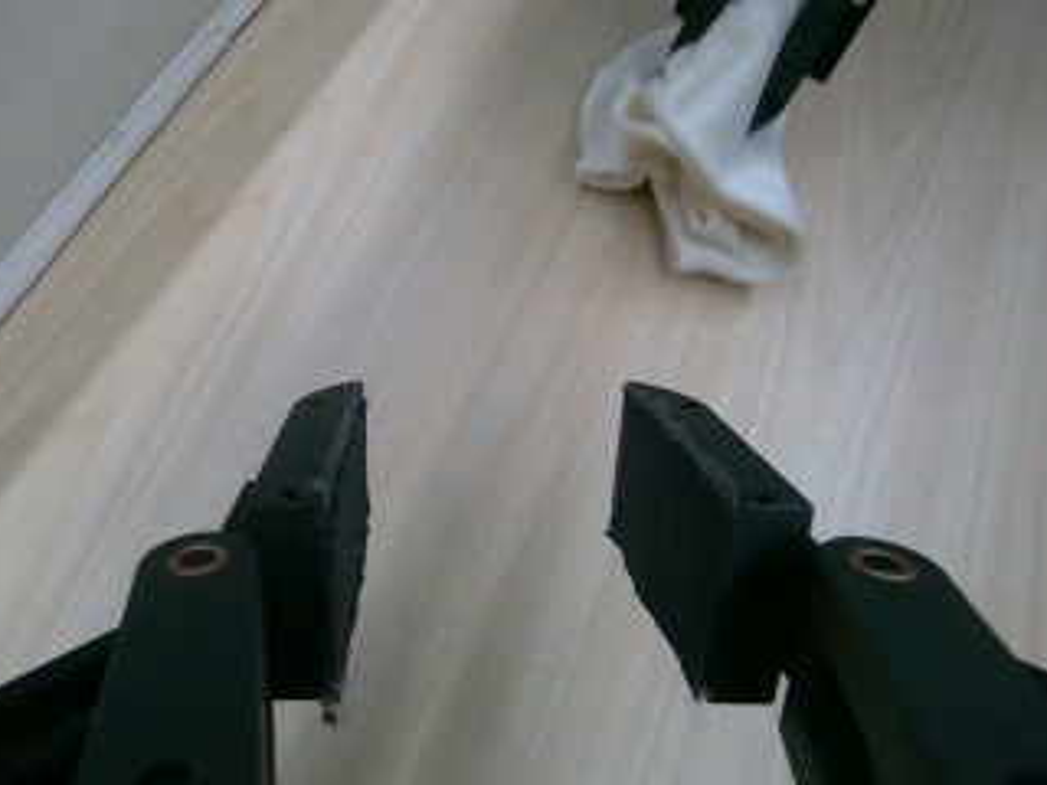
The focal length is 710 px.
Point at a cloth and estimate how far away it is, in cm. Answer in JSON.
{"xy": [669, 106], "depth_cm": 17.4}
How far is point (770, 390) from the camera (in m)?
0.188
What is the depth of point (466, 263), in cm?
20.4
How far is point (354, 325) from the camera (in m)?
0.197
